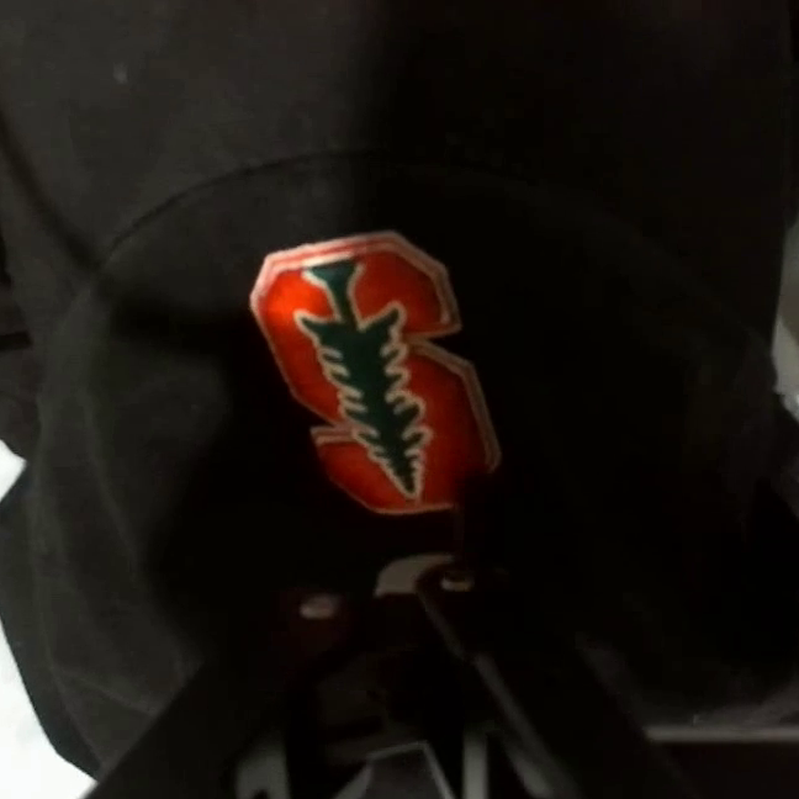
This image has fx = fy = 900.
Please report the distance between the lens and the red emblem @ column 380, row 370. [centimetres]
Roughly 14.0 centimetres

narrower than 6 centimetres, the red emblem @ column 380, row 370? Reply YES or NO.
YES

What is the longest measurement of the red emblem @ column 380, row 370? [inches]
Roughly 1.8 inches

